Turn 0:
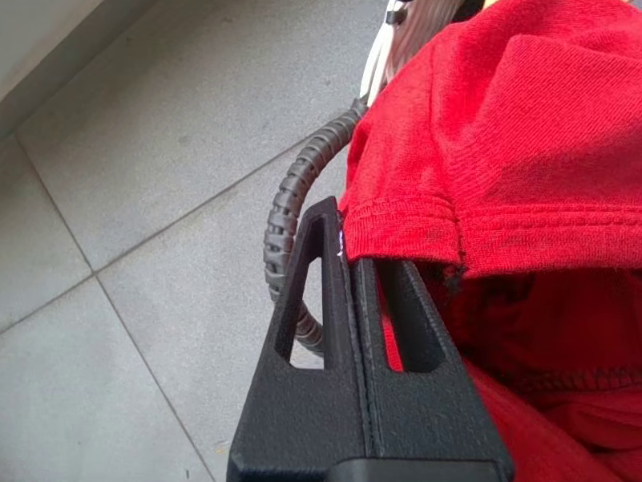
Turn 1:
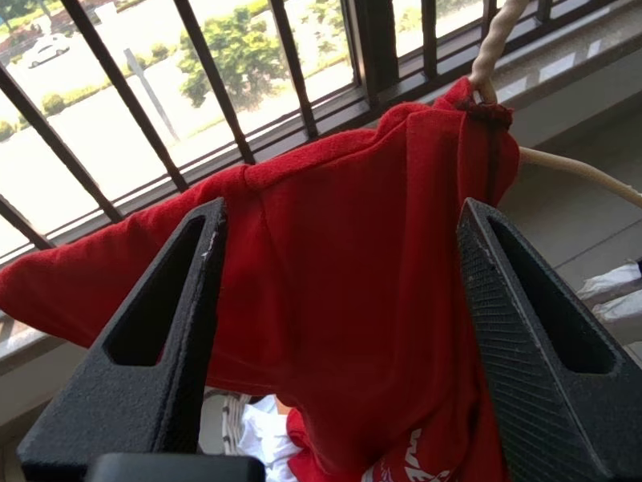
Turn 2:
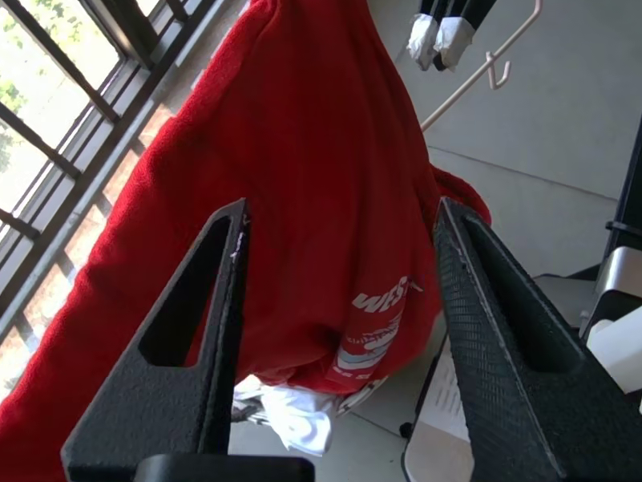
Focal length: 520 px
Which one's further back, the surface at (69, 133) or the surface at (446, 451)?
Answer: The surface at (69, 133).
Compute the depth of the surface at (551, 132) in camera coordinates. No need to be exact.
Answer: Roughly 1156 mm.
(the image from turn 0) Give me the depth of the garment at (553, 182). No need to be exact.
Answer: Roughly 111 mm.
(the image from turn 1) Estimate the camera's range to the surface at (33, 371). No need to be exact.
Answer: Roughly 941 mm.
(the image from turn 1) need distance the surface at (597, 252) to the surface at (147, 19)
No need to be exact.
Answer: Roughly 960 mm.
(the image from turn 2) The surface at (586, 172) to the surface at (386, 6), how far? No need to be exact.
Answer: Roughly 668 mm.
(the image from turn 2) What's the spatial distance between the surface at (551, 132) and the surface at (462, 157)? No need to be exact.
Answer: Roughly 196 mm.
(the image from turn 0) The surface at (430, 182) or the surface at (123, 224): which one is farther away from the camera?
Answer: The surface at (123, 224).
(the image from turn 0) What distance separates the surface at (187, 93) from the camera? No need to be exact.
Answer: Roughly 639 mm.
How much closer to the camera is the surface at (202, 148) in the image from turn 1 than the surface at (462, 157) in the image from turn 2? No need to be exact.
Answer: 251 mm.
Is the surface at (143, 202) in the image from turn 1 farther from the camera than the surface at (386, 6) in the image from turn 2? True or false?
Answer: False.
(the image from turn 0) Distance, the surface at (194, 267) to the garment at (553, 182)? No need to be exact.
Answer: Roughly 636 mm.
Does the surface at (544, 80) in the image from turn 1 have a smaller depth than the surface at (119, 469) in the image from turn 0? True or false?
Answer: False.
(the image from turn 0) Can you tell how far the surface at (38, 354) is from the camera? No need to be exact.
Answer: Roughly 857 mm.
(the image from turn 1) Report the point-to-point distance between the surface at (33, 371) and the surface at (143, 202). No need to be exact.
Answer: Roughly 383 mm.
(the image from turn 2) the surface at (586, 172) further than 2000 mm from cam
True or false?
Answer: False.
